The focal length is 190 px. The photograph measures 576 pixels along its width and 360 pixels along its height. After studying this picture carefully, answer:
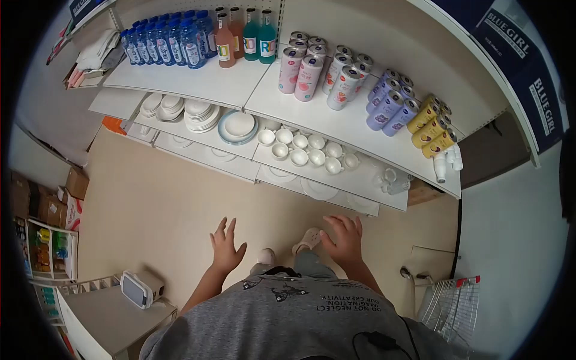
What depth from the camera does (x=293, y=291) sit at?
0.215m

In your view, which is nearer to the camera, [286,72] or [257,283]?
[257,283]

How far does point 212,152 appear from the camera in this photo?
1094mm

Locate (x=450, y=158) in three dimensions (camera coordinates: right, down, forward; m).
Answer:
(0.653, -0.073, 0.553)

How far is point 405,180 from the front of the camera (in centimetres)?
81.4

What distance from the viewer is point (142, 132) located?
1.130 metres

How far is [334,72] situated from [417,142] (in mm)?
371

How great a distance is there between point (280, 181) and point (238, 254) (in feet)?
2.599

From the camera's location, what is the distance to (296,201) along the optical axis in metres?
1.255

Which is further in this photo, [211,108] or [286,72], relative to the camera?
[211,108]

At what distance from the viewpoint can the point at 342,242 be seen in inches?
14.43

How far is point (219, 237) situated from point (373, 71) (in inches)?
27.94

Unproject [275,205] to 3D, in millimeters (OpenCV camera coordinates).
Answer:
(-117, 198, 1251)

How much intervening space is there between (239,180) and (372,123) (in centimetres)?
93.0

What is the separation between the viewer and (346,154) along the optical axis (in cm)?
89.1

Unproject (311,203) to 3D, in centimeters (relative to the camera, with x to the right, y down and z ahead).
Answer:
(12.7, 18.6, 125.2)

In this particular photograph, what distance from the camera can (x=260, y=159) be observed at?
882mm

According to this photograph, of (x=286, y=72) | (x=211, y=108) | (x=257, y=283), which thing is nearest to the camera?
(x=257, y=283)

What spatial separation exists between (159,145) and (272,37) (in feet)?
3.868

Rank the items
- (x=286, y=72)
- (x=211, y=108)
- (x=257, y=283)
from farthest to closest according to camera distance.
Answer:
1. (x=211, y=108)
2. (x=286, y=72)
3. (x=257, y=283)

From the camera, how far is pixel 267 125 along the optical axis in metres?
0.894

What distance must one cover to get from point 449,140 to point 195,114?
104.5cm
